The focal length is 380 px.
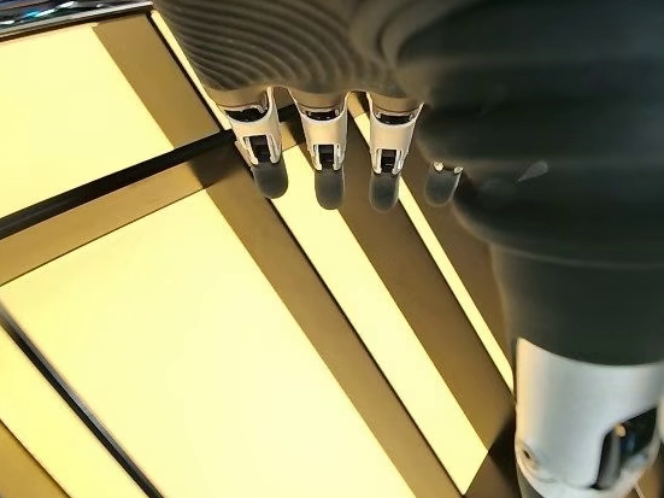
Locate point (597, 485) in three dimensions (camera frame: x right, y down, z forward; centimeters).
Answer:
(6.0, 5.3, 7.9)

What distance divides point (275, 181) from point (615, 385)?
16.4 centimetres

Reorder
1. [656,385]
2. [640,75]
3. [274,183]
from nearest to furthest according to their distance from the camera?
[640,75], [656,385], [274,183]

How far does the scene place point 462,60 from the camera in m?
0.047

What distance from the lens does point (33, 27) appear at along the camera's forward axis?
22.5cm

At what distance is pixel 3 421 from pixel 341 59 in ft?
1.026

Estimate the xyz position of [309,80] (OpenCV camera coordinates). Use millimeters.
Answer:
(-4, -30, 70)

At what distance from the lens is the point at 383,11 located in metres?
0.049

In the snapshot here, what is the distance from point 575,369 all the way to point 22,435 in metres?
0.325

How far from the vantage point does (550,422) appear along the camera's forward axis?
84 millimetres

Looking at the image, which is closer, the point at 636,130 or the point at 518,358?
the point at 636,130

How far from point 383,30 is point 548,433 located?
0.091 meters

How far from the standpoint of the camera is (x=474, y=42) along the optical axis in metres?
0.044

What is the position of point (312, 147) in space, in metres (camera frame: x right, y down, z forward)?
(-0.009, -0.047, 0.181)

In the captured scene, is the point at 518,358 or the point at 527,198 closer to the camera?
the point at 527,198

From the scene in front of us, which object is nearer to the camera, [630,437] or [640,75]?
[640,75]

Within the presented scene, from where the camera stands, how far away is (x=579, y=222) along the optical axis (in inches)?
1.91

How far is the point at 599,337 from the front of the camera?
60mm

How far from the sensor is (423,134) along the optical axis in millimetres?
61

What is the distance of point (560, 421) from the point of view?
0.082 m

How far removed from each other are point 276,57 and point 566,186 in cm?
5.0

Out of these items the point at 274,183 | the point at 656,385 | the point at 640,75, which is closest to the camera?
the point at 640,75
